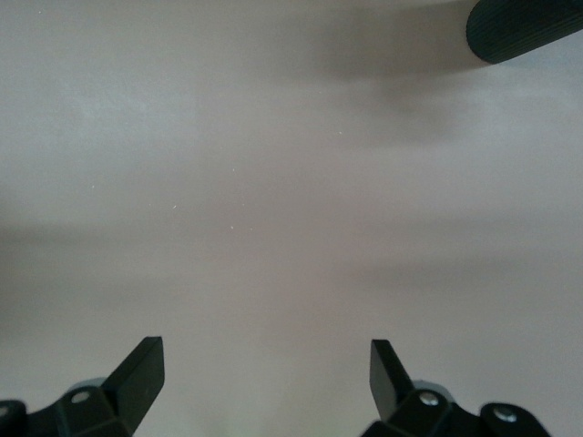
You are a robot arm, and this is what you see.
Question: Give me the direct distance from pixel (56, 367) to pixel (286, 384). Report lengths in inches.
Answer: ~15.9 inches

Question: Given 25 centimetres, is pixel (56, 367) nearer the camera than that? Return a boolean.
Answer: False

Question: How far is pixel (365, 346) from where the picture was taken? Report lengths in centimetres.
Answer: ~60.4 centimetres

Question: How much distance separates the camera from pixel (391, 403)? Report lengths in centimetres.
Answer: ~11.9 centimetres

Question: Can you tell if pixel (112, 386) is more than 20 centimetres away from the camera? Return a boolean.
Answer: False

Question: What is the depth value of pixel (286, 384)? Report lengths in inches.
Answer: ~24.4 inches

